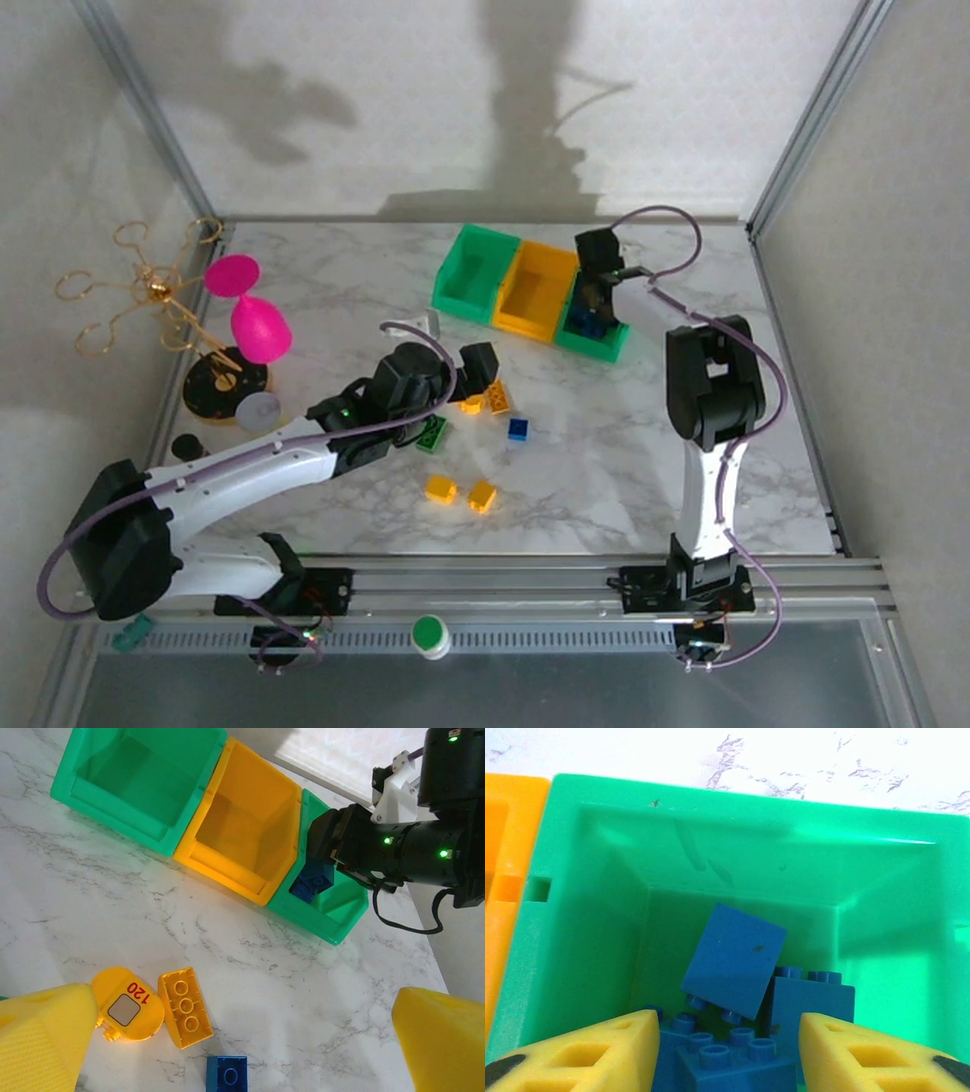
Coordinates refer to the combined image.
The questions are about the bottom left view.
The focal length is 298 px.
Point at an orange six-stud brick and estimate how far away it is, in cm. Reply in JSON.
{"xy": [185, 1007], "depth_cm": 26.4}
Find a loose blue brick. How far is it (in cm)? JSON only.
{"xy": [227, 1075], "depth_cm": 25.7}
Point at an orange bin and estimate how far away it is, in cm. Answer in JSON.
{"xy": [227, 883], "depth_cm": 33.3}
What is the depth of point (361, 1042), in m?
0.383
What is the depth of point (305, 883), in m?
0.405
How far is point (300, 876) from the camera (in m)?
0.384
